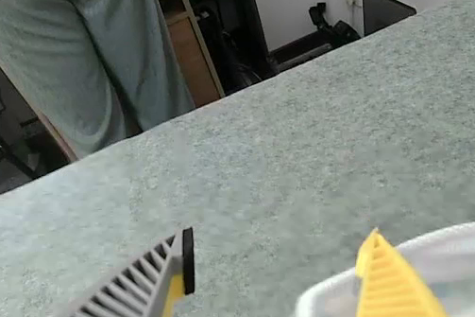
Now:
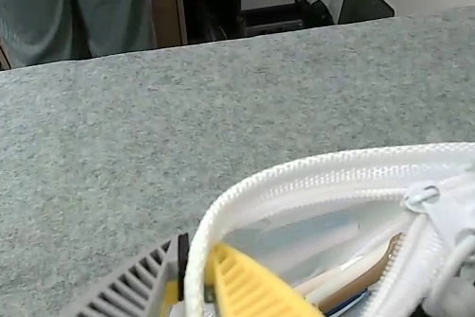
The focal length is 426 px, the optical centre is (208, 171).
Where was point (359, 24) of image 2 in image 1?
[372, 35]
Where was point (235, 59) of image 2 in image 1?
[264, 99]
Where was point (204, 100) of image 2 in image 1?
[244, 142]
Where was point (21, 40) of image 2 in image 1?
[82, 133]
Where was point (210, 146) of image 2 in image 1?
[258, 180]
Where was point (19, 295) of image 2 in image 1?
out of view
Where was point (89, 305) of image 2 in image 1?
on the gripper
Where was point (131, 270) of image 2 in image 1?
on the gripper
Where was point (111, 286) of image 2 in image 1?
on the gripper
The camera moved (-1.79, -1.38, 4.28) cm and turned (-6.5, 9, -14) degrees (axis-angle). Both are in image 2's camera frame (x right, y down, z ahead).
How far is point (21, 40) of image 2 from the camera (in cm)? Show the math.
Same point in image 1: (82, 133)
Lens distortion: small
Corrected for the turn = (82, 133) rotated by (6.5, -9, 14) degrees = (23, 39)
Shift in x = 23 - 21 = 2 px, too small to triangulate
Depth by eye ≈ 85.2 cm
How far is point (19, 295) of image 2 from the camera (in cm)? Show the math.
Same point in image 1: out of view, so can't triangulate
Depth by eye ≈ 32.2 cm
